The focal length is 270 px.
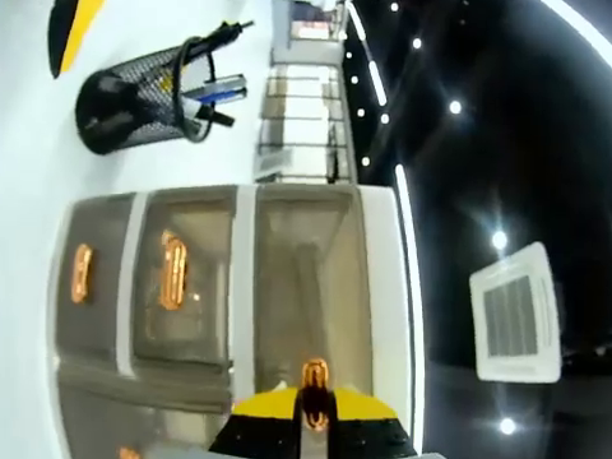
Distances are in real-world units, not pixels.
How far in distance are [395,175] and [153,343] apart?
4349mm

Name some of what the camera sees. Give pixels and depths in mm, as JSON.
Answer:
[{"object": "pen holder", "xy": [148, 102], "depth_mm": 161}]

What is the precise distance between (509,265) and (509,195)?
67.5cm

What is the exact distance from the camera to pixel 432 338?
9.691 feet

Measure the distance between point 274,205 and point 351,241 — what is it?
0.151 ft

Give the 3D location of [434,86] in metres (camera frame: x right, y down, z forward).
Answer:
(1.647, -1.976, 2.948)

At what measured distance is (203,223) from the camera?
14.3 centimetres

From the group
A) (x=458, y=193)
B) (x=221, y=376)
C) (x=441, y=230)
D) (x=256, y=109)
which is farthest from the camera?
(x=441, y=230)

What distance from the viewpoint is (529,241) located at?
1619 mm

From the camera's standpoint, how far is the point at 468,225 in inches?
96.76

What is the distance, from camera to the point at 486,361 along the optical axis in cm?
168.6

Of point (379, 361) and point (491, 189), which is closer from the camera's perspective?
point (379, 361)

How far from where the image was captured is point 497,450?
4.653ft

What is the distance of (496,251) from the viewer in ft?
6.59

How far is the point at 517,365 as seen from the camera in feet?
4.37

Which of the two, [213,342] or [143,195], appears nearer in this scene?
[213,342]

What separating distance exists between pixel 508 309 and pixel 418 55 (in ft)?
11.78

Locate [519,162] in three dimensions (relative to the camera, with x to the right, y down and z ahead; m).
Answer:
(1.778, -0.642, 1.715)
